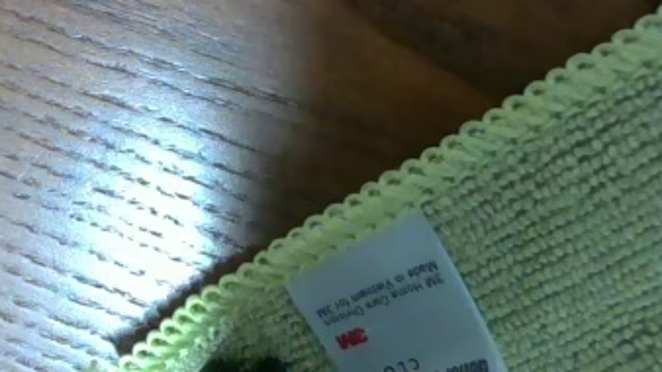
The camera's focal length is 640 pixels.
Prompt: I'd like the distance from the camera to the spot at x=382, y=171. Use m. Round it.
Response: 0.08 m

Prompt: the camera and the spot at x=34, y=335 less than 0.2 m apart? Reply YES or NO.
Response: YES

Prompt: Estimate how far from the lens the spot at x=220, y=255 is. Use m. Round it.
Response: 0.08 m

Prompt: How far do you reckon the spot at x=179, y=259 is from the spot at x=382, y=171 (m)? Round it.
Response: 0.03 m

